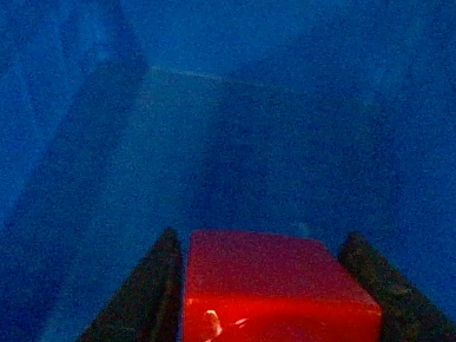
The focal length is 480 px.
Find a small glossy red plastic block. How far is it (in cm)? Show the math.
Position in the image: (281, 327)
Edges: (184, 320), (380, 320)
Size in the image = 380 - 184 = 196 px
Physical size ≈ 3.0 cm
Distance from the camera = focal length · physical size / size in the image = 480 · 3.0 / 196 = 7.3 cm
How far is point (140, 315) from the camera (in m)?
0.070
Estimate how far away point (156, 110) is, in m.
0.458
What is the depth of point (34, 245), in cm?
34.9
